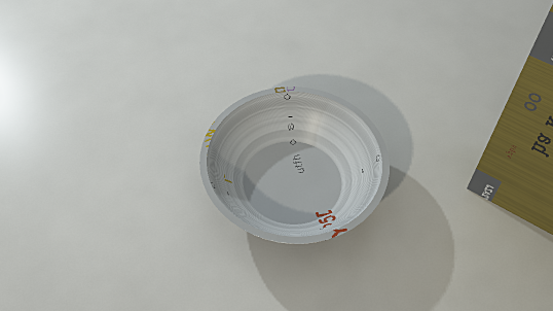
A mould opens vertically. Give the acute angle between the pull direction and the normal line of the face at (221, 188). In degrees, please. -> roughly 52 degrees
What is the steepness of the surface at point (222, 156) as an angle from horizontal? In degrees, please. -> roughly 49 degrees
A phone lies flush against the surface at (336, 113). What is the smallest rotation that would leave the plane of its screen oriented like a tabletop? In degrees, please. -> roughly 55 degrees
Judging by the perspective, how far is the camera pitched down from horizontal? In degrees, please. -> roughly 55 degrees
